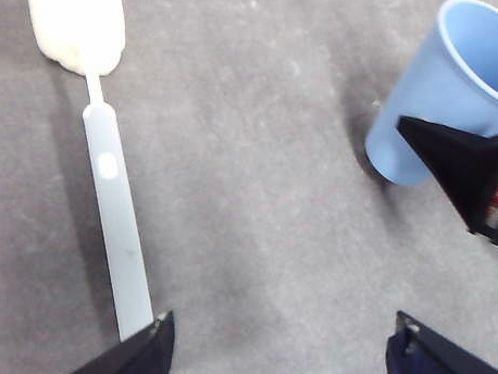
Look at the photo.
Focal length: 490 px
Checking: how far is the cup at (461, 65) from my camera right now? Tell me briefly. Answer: Maybe 27.6 centimeters.
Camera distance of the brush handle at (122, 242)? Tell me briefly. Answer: 27.8 centimeters, roughly.
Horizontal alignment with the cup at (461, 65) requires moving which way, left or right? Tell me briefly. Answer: Right, no doubt.
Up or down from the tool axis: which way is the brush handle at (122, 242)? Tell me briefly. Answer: You'd move down.
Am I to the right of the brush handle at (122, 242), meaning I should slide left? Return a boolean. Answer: True
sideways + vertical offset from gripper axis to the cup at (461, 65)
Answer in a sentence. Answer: The gripper should go 9.7 centimeters to the right and 6.0 centimeters up.
